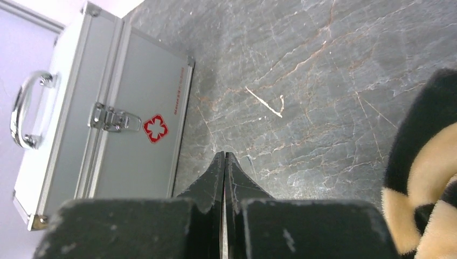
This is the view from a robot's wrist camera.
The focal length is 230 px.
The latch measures 1 inch across.
